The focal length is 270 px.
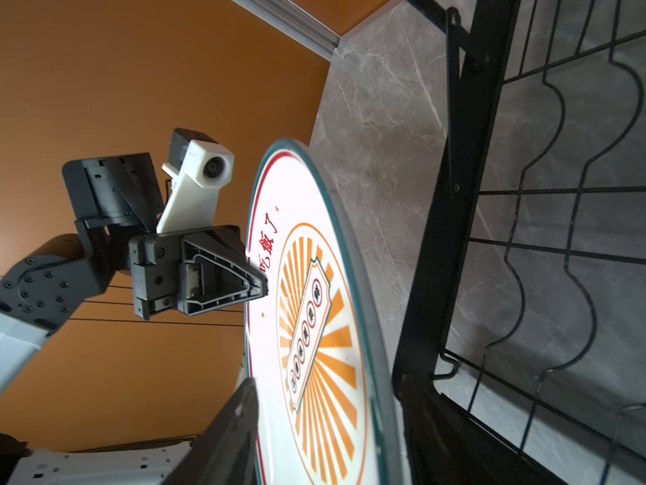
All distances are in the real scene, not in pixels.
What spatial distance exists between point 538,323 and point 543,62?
198 millimetres

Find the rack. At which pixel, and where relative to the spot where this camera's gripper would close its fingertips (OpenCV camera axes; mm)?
(454, 209), offset (102, -74, 118)

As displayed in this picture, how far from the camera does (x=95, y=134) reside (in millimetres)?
520

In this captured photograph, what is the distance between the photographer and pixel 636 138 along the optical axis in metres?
0.164

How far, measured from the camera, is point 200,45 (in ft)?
1.808

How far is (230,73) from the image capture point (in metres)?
0.583

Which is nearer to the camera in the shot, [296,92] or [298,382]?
[298,382]

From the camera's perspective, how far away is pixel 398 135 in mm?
367

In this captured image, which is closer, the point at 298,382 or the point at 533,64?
the point at 298,382

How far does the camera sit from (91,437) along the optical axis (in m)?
0.651

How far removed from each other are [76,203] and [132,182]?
0.050m

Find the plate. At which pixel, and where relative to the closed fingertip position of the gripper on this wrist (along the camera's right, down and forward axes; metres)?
(321, 336), offset (-0.004, -0.009, 0.030)

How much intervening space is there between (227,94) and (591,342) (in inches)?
26.33

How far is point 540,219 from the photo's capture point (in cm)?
20.3

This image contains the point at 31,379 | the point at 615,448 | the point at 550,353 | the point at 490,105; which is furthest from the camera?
the point at 31,379

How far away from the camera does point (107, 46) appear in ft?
1.632

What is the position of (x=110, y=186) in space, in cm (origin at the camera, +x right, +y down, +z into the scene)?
(-19.4, -4.8, 25.3)

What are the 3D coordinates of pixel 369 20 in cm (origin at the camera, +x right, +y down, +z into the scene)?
(8.7, -38.2, 49.1)

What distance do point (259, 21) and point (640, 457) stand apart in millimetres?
767
